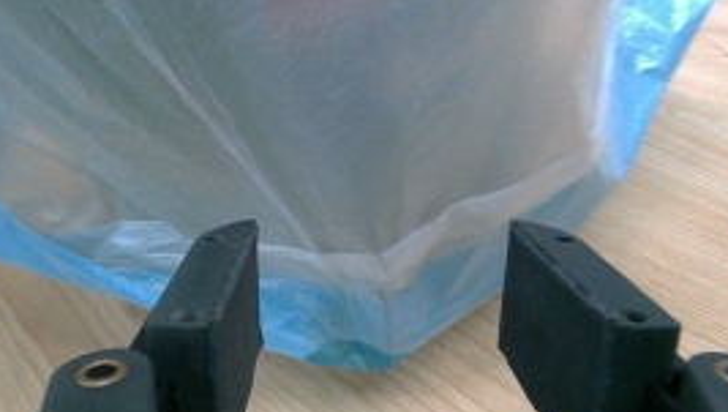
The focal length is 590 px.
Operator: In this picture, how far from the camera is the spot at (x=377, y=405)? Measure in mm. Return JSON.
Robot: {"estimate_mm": 172}
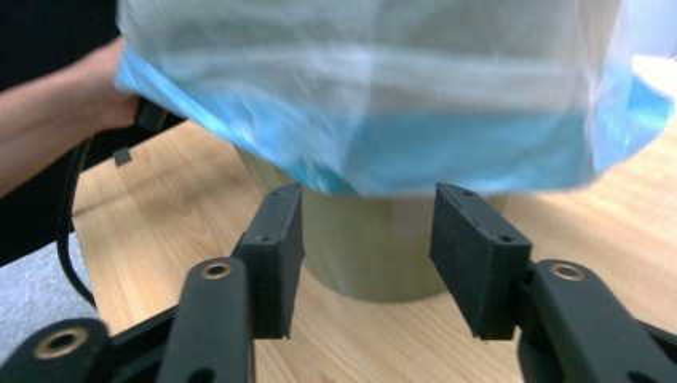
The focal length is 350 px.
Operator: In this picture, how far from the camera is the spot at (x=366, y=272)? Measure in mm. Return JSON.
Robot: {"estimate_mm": 210}
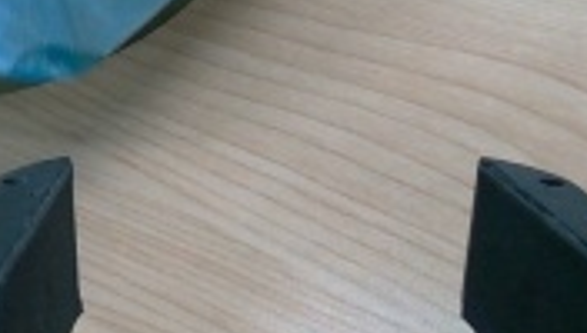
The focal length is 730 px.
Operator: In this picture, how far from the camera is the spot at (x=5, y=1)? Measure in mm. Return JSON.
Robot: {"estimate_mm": 204}
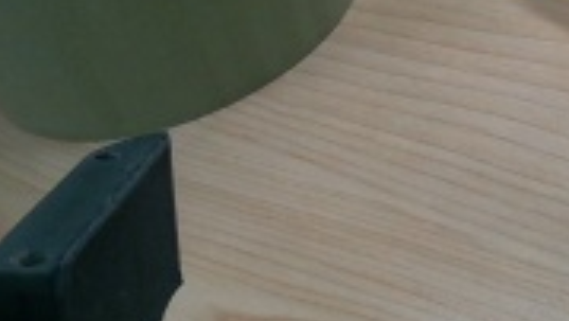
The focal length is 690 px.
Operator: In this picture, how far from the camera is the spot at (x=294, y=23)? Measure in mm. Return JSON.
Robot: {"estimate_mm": 241}
